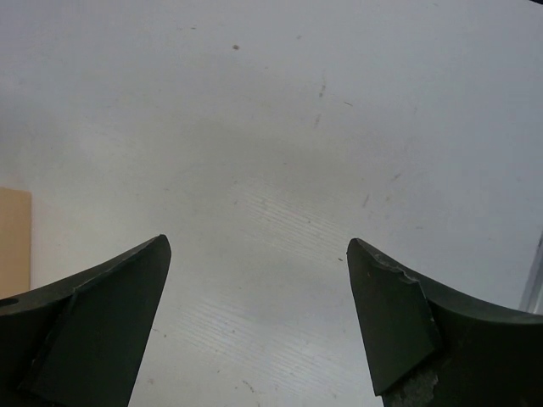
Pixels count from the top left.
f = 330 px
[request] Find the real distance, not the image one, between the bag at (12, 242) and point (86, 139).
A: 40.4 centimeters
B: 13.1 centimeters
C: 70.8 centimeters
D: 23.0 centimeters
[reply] B
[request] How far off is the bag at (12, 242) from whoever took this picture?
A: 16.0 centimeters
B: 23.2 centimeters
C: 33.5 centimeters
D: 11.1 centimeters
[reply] C
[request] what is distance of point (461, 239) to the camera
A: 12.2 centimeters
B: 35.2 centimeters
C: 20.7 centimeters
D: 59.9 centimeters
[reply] B
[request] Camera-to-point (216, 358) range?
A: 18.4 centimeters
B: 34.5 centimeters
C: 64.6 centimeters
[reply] B
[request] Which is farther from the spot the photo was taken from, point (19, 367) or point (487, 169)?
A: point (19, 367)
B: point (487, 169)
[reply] B
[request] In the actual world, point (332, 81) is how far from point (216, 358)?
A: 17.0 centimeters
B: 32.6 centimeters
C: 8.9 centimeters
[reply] B
